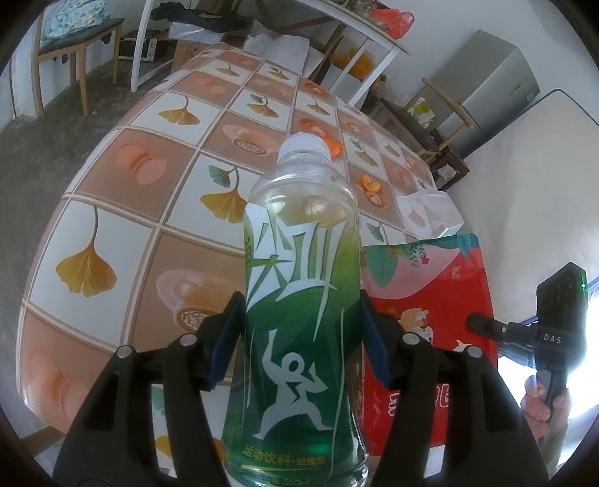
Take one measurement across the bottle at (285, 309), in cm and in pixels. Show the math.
True size ≈ 5.1 cm
Edge pixels: (245, 311), (360, 307)
Size in pixels = √((360 − 245)² + (311 − 307)²) = 115 px
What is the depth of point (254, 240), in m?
0.105
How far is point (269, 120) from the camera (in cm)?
29.8
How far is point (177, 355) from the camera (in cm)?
6.1
